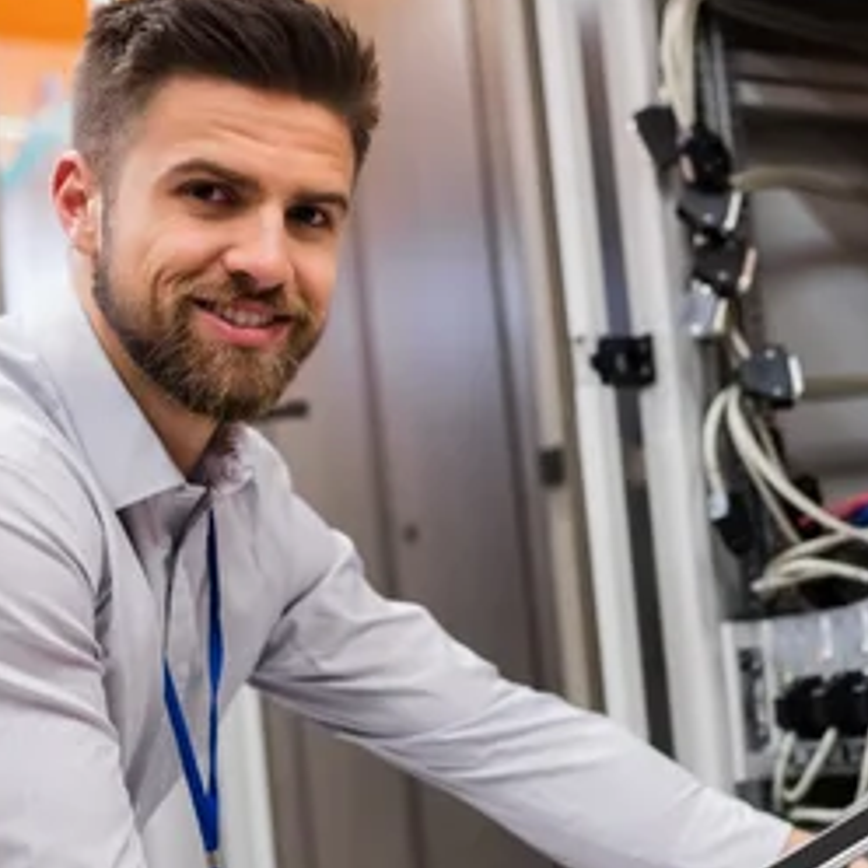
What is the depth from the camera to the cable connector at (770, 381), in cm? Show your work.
Edge pixels: (736, 377), (804, 377)
Real size across the line of sight ≈ 7.1 cm
Apparent size = 804 − 736 = 68 px
Focal length ≈ 1810 px
Depth = focal length × real size ÷ apparent size = 1810 × 7.1 ÷ 68 = 189.0 cm
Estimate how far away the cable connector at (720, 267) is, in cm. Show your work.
Edge pixels: (690, 267), (757, 267)
Real size across the line of sight ≈ 7.1 cm
Apparent size = 757 − 690 = 67 px
Depth = focal length × real size ÷ apparent size = 1810 × 7.1 ÷ 67 = 191.8 cm
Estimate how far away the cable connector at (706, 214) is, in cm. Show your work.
Edge pixels: (677, 211), (743, 211)
Real size across the line of sight ≈ 7.0 cm
Apparent size = 743 − 677 = 66 px
Depth = focal length × real size ÷ apparent size = 1810 × 7.0 ÷ 66 = 192.0 cm
